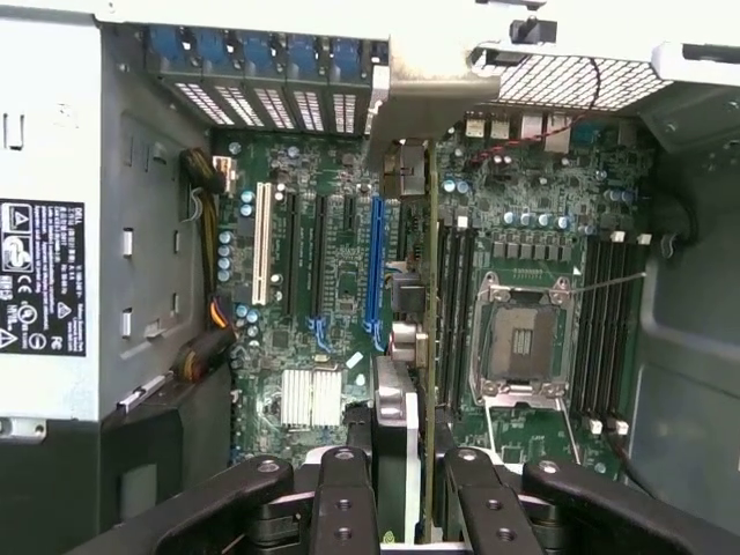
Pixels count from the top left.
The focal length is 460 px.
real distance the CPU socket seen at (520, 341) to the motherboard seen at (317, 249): 16.8 centimetres.
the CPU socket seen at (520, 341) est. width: 7.6 centimetres.
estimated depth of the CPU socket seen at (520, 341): 34.5 centimetres.
